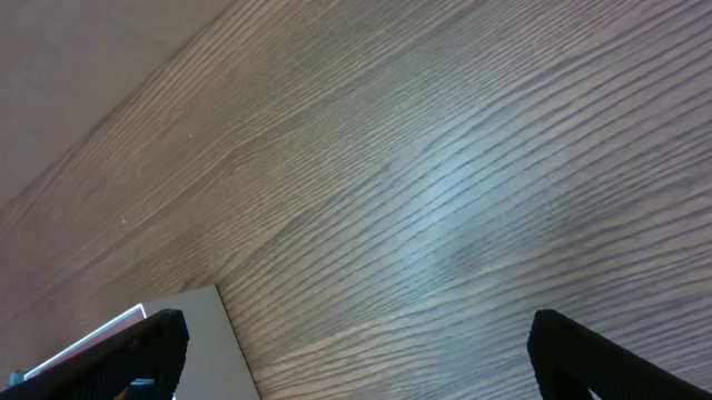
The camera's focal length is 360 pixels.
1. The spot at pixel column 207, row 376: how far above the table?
5.0 cm
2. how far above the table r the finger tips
22.7 cm
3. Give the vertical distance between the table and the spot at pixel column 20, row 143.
5.2 cm
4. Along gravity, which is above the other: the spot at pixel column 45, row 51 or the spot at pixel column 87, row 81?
the spot at pixel column 45, row 51
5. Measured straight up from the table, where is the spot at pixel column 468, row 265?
0.0 cm
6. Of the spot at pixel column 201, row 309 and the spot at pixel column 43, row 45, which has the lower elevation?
the spot at pixel column 201, row 309
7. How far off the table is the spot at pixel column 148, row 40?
3.5 cm
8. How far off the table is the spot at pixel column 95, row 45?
7.2 cm
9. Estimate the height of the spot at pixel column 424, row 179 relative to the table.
0.0 cm
